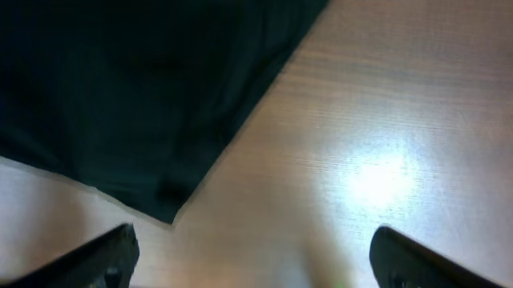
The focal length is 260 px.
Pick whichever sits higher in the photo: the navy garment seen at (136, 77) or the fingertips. The navy garment seen at (136, 77)
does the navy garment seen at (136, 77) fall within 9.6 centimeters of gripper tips No
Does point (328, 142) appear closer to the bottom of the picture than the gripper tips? No
